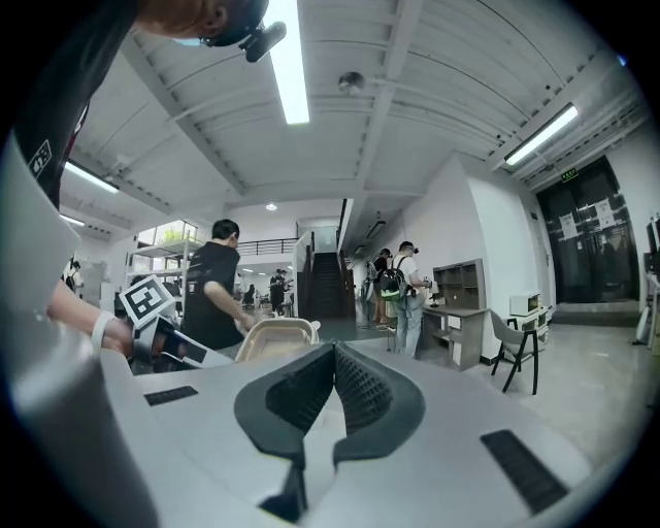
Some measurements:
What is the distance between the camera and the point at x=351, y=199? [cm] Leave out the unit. 304.5
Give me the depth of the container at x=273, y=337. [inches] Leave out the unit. 9.6
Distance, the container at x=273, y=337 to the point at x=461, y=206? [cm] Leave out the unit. 268.3
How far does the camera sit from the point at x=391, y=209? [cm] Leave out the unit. 370.5
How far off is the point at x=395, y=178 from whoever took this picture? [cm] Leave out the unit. 251.1
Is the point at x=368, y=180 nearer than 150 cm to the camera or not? No.
